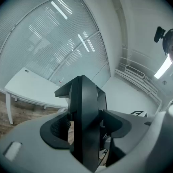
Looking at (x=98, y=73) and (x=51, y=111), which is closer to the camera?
(x=51, y=111)

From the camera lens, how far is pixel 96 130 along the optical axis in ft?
0.29

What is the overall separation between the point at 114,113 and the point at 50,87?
979 millimetres

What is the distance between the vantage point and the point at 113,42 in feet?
4.40

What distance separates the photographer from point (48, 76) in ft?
2.89

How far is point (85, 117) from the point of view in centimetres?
8.4

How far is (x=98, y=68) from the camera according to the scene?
1.70 meters

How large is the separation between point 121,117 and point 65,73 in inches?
47.28

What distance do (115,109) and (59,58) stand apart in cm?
279.0

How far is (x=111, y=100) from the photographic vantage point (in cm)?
231.0

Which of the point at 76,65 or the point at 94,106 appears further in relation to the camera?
the point at 76,65

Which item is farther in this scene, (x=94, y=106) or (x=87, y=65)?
(x=87, y=65)

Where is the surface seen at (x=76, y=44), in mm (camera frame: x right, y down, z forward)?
(-192, -848, 853)

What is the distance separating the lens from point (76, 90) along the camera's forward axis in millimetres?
100

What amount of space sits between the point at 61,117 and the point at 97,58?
1.64 meters

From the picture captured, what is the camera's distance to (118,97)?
7.416ft

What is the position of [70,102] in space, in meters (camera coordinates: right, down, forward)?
(-0.033, 0.033, 0.098)

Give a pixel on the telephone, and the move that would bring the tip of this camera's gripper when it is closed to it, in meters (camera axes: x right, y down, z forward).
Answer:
(86, 118), offset (-0.006, 0.006, -0.026)
